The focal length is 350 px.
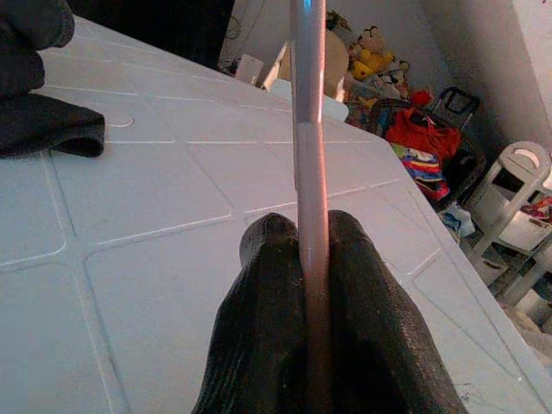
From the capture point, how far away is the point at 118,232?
0.183 meters

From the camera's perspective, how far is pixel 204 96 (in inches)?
17.69

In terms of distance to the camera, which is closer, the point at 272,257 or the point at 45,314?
the point at 272,257

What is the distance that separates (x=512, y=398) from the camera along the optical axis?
202 millimetres

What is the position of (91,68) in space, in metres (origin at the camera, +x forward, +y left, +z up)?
(0.376, 0.199, 0.144)

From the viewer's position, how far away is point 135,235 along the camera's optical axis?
0.612 ft

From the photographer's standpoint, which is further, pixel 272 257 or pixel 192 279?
pixel 192 279

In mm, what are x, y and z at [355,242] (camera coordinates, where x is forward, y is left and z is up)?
(74, -17, -9)

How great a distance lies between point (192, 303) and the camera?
0.536 ft

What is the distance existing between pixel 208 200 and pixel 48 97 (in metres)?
0.141

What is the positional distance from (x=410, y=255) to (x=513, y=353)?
0.099m

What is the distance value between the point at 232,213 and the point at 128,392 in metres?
0.135

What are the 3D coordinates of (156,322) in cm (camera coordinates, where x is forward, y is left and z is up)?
(14.7, 5.1, -5.0)

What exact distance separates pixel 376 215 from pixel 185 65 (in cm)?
39.3

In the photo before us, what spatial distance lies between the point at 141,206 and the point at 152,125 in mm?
128

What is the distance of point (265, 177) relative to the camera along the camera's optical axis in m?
0.310

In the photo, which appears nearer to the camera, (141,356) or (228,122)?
(141,356)

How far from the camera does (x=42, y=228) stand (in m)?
0.165

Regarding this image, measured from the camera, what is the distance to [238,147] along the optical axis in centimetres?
34.4

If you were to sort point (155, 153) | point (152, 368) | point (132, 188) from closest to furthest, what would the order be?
point (152, 368)
point (132, 188)
point (155, 153)

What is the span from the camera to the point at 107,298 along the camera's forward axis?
5.80 inches

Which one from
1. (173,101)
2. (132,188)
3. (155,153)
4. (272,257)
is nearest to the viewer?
(272,257)
